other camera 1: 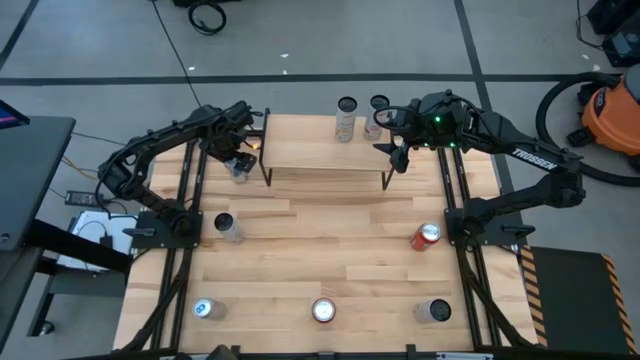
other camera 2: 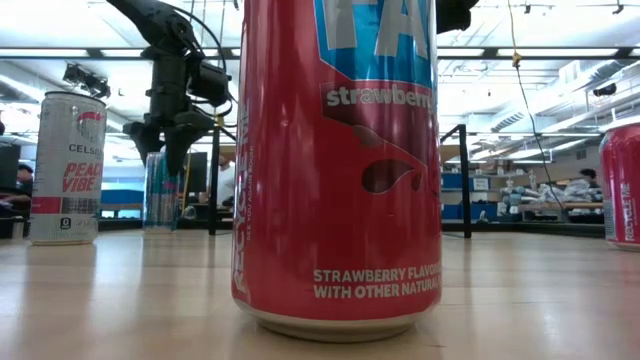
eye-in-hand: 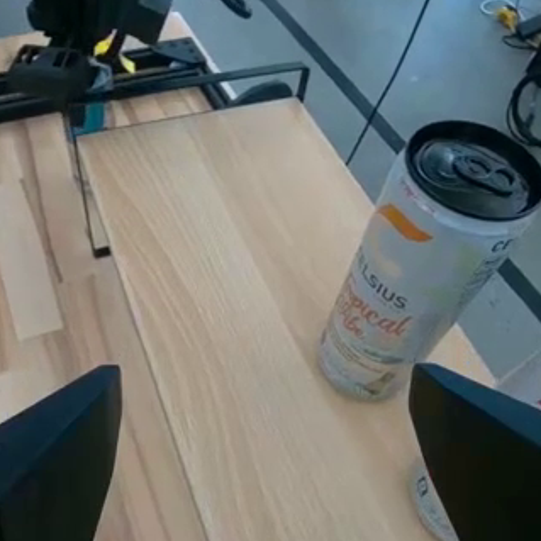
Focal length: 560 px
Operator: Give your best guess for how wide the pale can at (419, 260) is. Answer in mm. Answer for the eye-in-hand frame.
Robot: around 55 mm
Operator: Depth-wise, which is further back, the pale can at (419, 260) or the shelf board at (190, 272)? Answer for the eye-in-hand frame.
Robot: the shelf board
